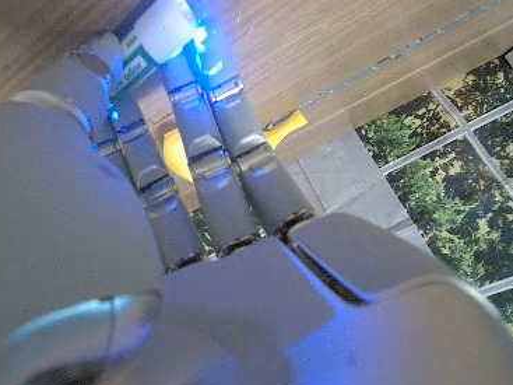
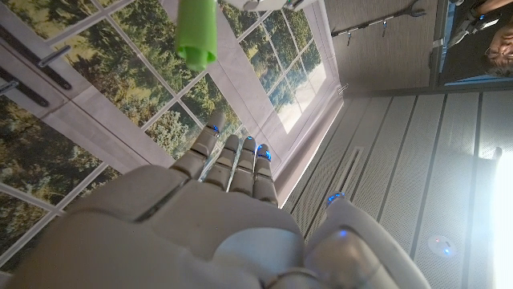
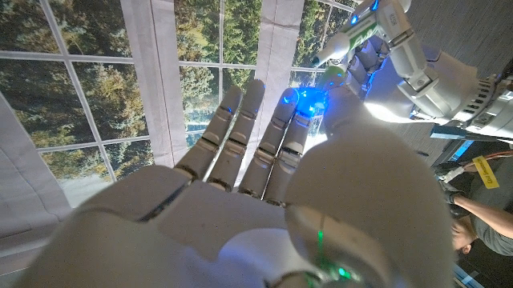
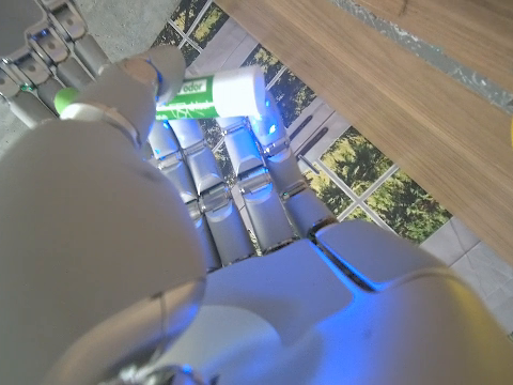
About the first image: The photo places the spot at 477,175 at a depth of 0.58 meters.
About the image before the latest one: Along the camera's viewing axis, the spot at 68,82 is 0.39 meters out.
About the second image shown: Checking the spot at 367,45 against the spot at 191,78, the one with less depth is the spot at 191,78.
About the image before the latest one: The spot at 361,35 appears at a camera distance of 0.16 meters.
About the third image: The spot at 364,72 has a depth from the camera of 0.23 meters.
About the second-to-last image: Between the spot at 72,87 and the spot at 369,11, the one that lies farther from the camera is the spot at 72,87.
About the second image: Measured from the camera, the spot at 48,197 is 0.35 meters away.
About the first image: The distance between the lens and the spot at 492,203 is 0.57 meters.
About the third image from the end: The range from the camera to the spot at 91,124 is 0.38 meters.
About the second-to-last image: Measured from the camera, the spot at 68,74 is 0.39 meters away.
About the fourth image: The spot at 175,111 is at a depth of 0.13 meters.
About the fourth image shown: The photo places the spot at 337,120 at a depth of 0.54 meters.
